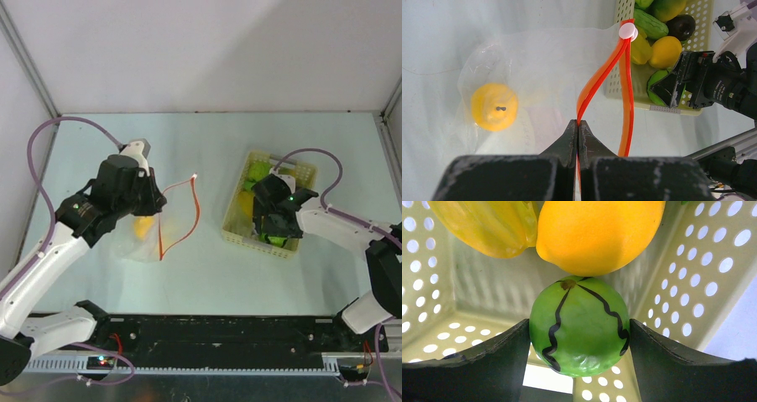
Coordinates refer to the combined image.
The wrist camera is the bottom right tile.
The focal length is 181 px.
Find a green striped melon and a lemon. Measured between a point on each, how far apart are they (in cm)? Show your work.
Green striped melon: at (580, 314), depth: about 11.0 cm
Lemon: at (598, 230), depth: about 10.1 cm
Difference in the image plane: about 4.9 cm
Depth difference = 11.0 - 10.1 = 0.9 cm
Distance = sqrt(difference in the image plane^2 + depth difference^2) = sqrt(4.9^2 + 0.9^2) = 5.0 cm
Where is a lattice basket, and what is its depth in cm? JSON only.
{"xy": [695, 264], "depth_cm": 12.3}
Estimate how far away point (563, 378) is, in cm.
15.4
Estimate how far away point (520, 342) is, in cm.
11.9
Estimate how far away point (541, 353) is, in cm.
12.0
